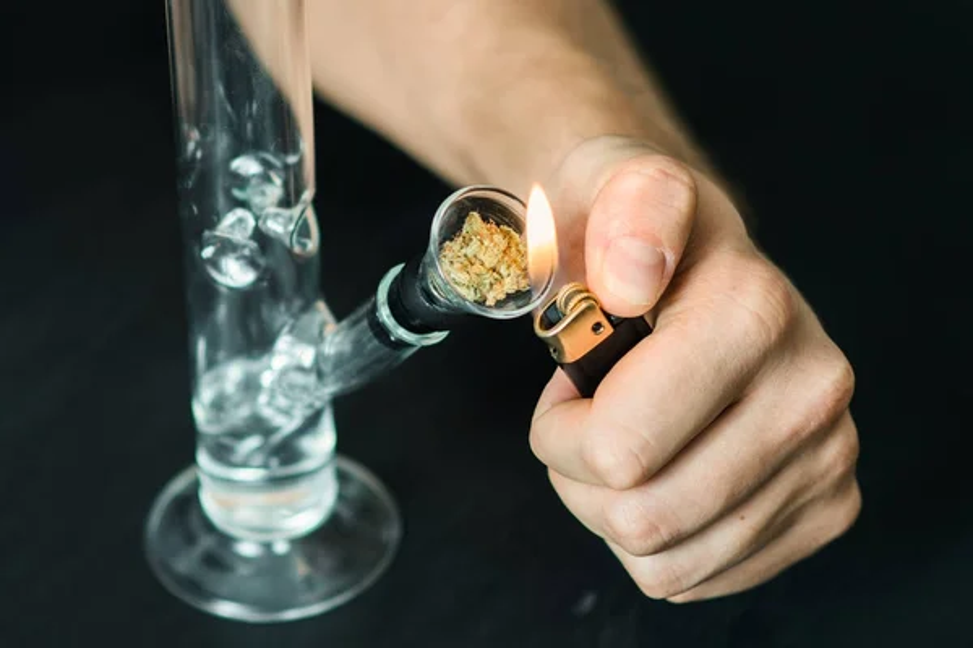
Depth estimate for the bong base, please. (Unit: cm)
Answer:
The depth is 58.2 centimeters.
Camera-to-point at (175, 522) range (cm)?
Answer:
I'd estimate 59.0 centimeters.
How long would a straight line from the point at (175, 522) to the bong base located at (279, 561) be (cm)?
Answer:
That's roughly 3.4 centimeters.
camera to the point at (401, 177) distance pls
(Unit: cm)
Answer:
Estimated at 73.1 centimeters.
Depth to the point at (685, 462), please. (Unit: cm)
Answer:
49.4 centimeters or so.
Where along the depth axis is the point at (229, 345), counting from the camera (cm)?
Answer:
The camera is 55.3 centimeters from the point at (229, 345).
